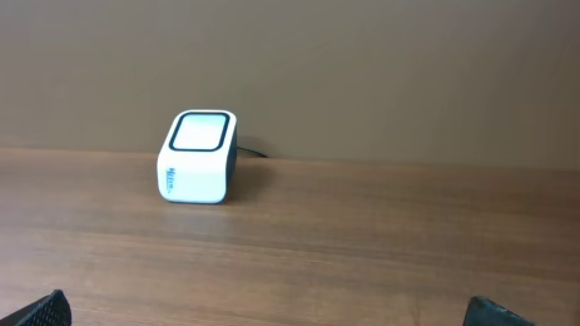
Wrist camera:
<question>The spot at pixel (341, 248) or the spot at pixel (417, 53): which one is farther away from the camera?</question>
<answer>spot at pixel (417, 53)</answer>
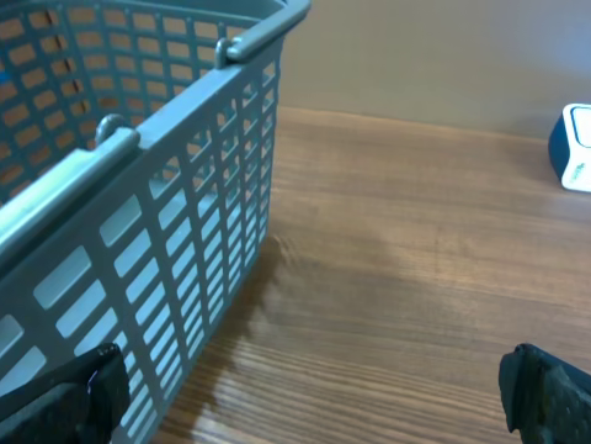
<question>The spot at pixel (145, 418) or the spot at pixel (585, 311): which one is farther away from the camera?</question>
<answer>spot at pixel (585, 311)</answer>
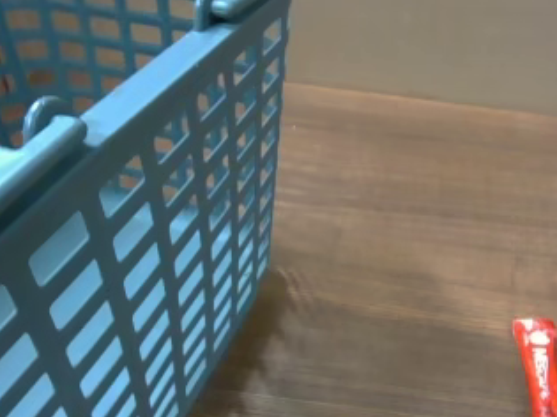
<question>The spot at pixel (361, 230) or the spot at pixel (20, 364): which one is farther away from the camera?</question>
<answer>spot at pixel (361, 230)</answer>
